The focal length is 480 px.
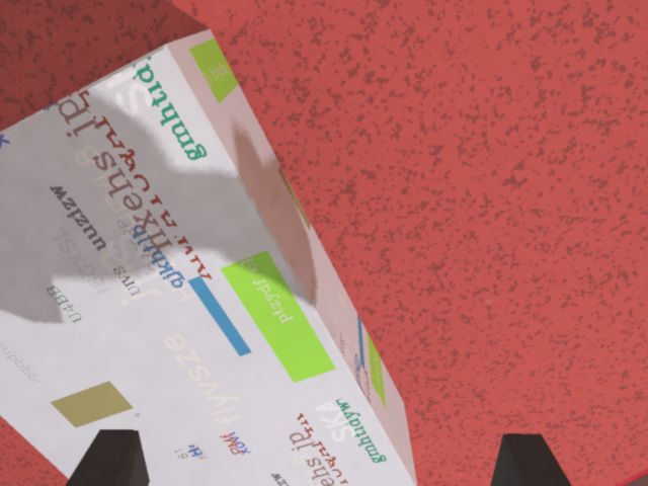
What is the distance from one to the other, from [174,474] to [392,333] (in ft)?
0.350

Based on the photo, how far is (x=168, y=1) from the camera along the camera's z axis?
152 mm

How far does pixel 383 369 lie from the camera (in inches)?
8.52

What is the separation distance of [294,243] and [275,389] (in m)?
0.053

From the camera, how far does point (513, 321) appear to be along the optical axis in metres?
0.209

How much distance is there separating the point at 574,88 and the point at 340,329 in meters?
0.116

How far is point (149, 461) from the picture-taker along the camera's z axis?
187mm

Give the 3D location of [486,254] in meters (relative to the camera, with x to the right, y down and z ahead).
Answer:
(0.066, 0.005, 0.194)

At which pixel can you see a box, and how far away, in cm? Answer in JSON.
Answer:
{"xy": [181, 292], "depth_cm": 14.8}

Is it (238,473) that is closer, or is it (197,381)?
(197,381)

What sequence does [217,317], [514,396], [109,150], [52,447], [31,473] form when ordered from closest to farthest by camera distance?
[109,150] → [217,317] → [52,447] → [514,396] → [31,473]

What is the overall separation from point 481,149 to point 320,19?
72 mm

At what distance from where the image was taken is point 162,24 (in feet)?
0.511

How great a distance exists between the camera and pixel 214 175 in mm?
130

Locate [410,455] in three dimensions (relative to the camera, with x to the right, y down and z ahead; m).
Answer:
(0.037, 0.091, 0.204)

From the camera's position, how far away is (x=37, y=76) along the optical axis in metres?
0.164

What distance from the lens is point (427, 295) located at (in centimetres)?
20.4

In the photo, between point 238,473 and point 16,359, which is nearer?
point 16,359
